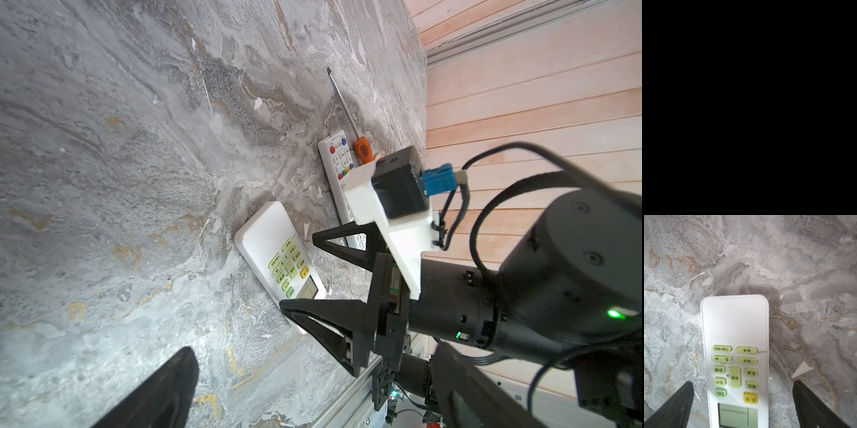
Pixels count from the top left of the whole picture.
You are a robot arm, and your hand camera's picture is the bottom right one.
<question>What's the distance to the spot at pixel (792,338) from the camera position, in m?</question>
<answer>From the lens, the spot at pixel (792,338) is about 0.104m away.</answer>
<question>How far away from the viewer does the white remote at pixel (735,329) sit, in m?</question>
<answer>Along the camera's viewing axis, the white remote at pixel (735,329) is 0.093m out.</answer>
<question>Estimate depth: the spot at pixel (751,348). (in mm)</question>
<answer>From where the picture was taken, the spot at pixel (751,348) is about 93mm away.</answer>
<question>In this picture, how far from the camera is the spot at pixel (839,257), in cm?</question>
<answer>The camera is separated from the spot at pixel (839,257) by 8.9cm.</answer>
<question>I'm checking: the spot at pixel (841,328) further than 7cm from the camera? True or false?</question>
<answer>true</answer>
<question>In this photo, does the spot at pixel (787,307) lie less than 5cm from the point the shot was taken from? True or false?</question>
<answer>false</answer>
